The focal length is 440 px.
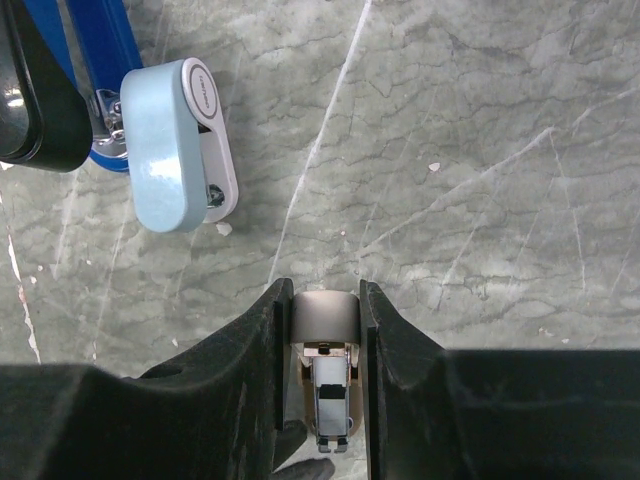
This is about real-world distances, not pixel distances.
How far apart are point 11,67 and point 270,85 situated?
8.7 cm

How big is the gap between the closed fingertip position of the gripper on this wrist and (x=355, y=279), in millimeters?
49

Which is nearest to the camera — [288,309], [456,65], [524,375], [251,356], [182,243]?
[524,375]

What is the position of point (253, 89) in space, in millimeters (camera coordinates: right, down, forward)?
(-28, -63, 183)

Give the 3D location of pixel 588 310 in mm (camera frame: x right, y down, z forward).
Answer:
(115, 30, 178)

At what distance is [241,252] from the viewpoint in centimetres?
20.4

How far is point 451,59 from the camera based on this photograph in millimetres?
164

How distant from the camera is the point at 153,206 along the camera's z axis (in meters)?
0.160

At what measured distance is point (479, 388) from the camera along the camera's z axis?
3.2cm

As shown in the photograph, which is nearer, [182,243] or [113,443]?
[113,443]

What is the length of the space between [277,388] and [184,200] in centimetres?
8.2

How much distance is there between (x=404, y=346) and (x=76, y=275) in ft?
0.653

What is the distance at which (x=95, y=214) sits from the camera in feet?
0.705

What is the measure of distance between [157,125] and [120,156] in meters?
0.046

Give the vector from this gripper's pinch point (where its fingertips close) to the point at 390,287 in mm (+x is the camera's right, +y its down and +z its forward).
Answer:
(29, 3, 45)

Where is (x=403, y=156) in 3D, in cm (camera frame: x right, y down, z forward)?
(3.5, -3.4, 17.7)

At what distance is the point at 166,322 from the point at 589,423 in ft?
0.717

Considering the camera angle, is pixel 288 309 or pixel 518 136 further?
pixel 518 136

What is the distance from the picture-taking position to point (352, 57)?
17.1 centimetres

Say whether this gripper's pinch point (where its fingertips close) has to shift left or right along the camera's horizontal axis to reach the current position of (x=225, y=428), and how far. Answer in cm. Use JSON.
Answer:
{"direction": "left", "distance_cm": 1.7}

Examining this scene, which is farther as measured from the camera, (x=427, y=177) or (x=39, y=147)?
(x=427, y=177)

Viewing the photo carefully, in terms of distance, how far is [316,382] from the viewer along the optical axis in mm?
186

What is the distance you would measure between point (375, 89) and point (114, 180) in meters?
0.127

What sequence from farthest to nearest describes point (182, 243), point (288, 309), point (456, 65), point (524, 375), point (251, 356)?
point (182, 243) > point (456, 65) > point (288, 309) > point (251, 356) > point (524, 375)

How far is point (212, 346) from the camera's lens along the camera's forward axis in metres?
0.090

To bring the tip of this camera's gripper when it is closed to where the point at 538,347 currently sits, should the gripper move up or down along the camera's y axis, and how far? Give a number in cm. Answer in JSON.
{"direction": "down", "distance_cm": 3.0}

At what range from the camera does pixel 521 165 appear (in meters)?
0.169
